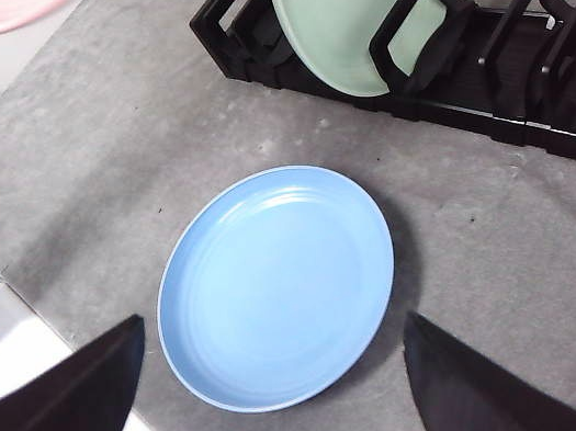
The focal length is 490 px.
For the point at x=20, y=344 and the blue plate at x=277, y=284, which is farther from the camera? The point at x=20, y=344
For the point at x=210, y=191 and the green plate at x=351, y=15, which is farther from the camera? The point at x=210, y=191
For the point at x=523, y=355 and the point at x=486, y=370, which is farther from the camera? The point at x=523, y=355
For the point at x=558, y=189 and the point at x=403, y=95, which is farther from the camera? The point at x=403, y=95
